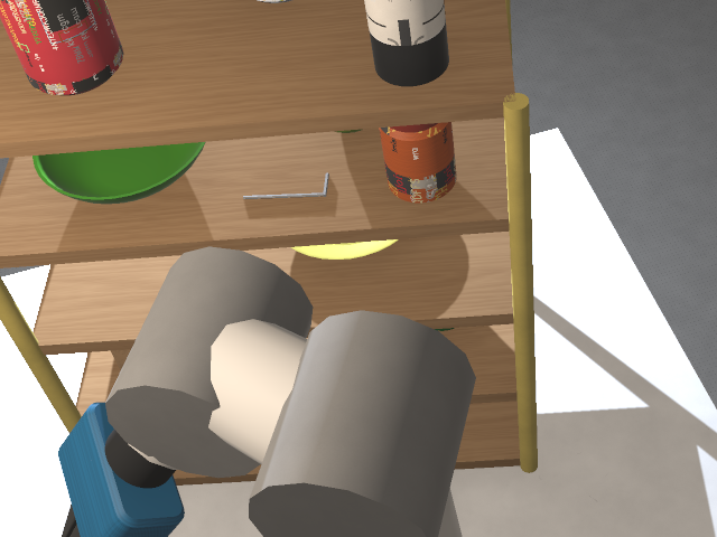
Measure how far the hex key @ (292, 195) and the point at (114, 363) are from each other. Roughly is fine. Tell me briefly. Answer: Best guess: 36 cm.
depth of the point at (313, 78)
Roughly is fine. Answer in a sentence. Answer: The camera is 90 cm from the point at (313, 78).
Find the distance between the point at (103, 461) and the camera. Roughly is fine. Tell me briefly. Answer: Maybe 82 cm.
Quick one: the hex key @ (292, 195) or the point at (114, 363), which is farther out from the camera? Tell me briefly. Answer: The point at (114, 363), I'd say.
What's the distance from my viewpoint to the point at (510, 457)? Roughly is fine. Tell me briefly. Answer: Looks like 124 cm.
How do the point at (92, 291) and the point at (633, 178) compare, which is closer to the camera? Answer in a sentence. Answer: The point at (92, 291) is closest.
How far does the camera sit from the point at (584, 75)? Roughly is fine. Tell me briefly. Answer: Approximately 270 cm.
